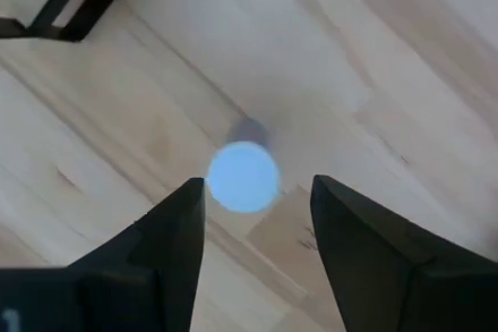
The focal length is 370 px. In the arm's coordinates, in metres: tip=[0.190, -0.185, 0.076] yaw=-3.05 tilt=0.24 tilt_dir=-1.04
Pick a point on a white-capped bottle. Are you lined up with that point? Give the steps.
White-capped bottle: at (243, 176)
Going straight down, the gripper lands at: (259, 170)
Gap right in the image ≈ -0.006 m
Gap up in the image ≈ -0.001 m
Image right, in the arm's axes = (cos(yaw), sin(yaw)) = (cos(-3.05), sin(-3.05)) = (-0.996, -0.091)
Image up, in the arm's axes = (-sin(yaw), cos(yaw)) = (0.091, -0.996)
Move = gap right × image right + gap up × image up = -0.006 × (-0.996, -0.091) + (-0.001) × (0.091, -0.996) = (0.006, 0.002) m
Target = tip + move = (0.190, -0.185) + (0.006, 0.002) = (0.196, -0.183) m
Distance to move = √(0.006² + 0.002²) = 0.006 m
Lined up (within 0.02 m)? 0.006 < 0.02, so yes
